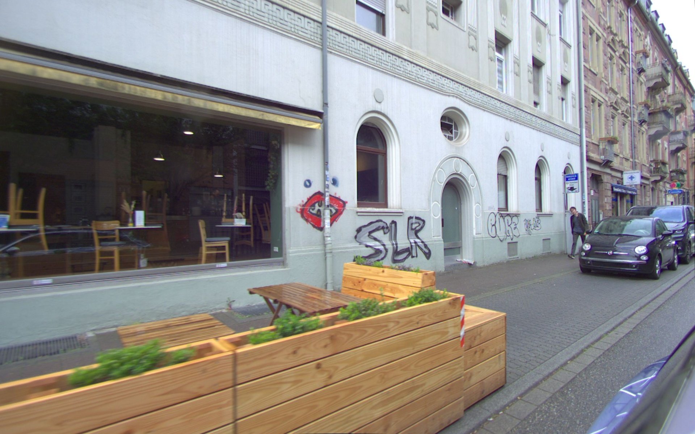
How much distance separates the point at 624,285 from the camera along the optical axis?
7.58 metres

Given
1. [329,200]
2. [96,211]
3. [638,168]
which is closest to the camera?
[329,200]

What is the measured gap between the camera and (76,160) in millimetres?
9770

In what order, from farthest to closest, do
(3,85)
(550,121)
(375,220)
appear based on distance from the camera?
(550,121)
(375,220)
(3,85)

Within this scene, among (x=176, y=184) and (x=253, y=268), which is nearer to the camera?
(x=253, y=268)

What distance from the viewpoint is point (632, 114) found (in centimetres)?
2284

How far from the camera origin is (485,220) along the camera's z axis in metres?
10.9

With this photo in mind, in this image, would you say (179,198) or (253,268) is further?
(179,198)

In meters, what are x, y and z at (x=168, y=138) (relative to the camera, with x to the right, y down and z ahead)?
(-4.82, -1.99, 9.95)

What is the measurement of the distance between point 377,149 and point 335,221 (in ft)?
7.38

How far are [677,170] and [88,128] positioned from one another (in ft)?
144

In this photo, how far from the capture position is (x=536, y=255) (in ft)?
42.9

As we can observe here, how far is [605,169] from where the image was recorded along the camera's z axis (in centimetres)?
1835

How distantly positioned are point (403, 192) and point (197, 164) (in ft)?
23.3

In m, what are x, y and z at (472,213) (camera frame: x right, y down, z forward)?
(3.84, 0.03, 10.59)

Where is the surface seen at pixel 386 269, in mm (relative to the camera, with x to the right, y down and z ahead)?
(972, 1217, 7953)

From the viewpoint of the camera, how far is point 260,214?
7811mm

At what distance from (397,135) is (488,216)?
4417mm

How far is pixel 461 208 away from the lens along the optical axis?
1060 centimetres

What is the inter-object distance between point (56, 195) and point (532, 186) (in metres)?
15.2

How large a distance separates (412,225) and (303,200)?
10.3 feet

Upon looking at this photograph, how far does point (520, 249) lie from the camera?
12209 millimetres

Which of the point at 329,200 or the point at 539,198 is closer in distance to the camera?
the point at 329,200
